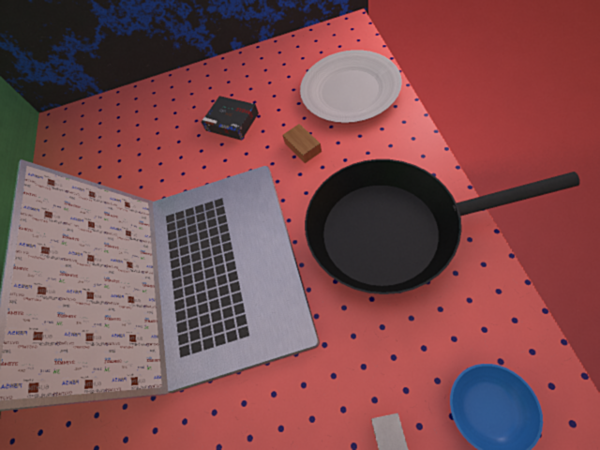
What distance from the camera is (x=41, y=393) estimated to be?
1.437 ft

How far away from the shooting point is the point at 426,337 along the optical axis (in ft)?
1.783

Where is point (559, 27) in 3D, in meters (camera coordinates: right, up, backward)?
(1.231, 0.937, -1.795)

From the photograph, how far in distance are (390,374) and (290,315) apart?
0.166 metres

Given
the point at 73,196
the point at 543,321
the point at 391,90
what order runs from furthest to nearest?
the point at 391,90 > the point at 73,196 > the point at 543,321

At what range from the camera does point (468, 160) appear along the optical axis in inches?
60.32

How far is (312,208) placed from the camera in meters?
0.630

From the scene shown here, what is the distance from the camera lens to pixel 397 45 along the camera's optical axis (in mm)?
1916

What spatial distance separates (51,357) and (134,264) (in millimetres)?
189

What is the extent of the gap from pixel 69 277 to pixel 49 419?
23.4 cm

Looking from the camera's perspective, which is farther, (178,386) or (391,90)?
(391,90)

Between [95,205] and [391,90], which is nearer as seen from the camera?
[95,205]

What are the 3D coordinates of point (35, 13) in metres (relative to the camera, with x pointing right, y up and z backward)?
(-0.524, 0.418, -0.748)

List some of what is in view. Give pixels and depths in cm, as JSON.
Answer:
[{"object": "box", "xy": [230, 117], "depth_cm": 77.6}, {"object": "bowl", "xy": [496, 409], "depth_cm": 48.5}, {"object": "plate", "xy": [351, 85], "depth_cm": 79.7}, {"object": "laptop", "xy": [143, 289], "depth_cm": 61.2}]

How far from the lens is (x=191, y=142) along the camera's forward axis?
0.800 metres

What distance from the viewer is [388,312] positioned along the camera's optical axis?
1.864ft

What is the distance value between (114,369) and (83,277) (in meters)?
0.139

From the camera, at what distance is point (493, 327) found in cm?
53.5
